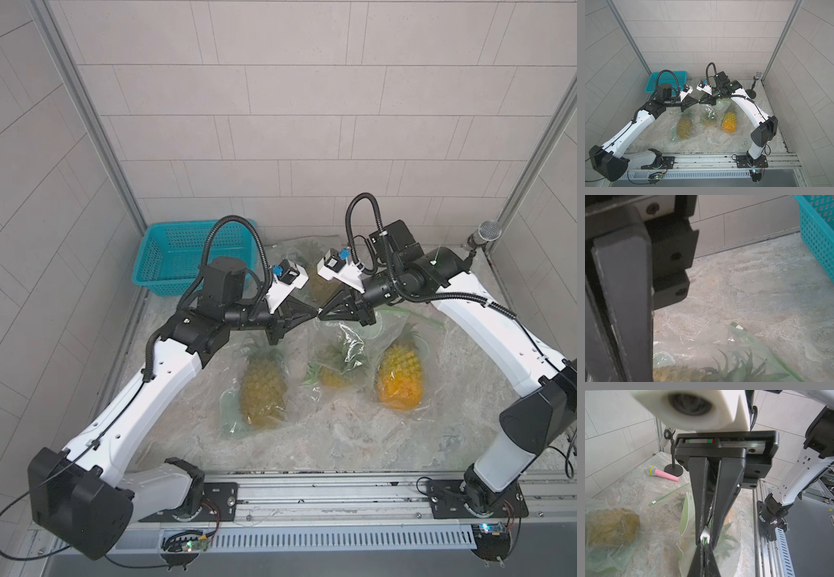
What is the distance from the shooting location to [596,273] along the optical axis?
8.6 centimetres

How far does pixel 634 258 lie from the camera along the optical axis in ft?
0.273

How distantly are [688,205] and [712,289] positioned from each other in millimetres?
470

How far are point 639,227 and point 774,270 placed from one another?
53.5 cm

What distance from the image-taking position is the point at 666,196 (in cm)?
10.5

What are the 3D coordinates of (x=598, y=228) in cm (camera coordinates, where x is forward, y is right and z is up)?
(8.2, -4.0, 2.0)

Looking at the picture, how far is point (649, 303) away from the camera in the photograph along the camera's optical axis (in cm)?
8.8

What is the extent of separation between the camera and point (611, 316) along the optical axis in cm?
8.5

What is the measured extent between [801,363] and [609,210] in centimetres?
42.7

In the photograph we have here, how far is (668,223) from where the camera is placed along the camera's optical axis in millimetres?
115

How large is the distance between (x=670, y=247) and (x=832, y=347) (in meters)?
0.423

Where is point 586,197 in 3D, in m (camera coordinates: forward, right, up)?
(0.090, -0.048, 0.033)

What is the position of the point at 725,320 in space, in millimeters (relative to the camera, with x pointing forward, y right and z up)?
(518, 31, -67)

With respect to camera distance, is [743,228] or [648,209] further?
[743,228]

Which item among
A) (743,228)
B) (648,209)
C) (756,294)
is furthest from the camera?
(743,228)

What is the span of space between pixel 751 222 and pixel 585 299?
67.7cm

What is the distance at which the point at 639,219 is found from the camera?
0.293ft

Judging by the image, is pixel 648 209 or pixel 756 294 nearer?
pixel 648 209

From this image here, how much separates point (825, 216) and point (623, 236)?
2.069 feet

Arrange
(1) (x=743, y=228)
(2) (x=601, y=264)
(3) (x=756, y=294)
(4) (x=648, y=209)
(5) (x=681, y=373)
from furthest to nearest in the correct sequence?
(1) (x=743, y=228) > (3) (x=756, y=294) > (5) (x=681, y=373) > (4) (x=648, y=209) > (2) (x=601, y=264)

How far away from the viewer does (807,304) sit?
0.520 m

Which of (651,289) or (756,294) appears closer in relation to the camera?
(651,289)

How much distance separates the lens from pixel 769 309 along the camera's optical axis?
524 millimetres
